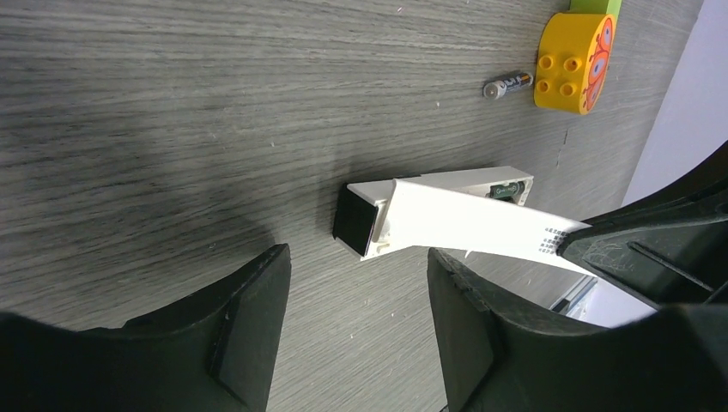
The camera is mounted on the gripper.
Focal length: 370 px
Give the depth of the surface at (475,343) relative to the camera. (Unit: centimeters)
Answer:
8.5 centimeters
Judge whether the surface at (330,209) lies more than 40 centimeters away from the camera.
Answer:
no
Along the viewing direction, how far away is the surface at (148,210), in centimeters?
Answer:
11.4 centimeters
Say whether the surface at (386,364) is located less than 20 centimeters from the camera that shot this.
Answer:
no
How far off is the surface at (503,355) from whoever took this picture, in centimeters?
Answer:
6.9 centimeters
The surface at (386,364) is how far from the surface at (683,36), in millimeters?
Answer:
612 millimeters
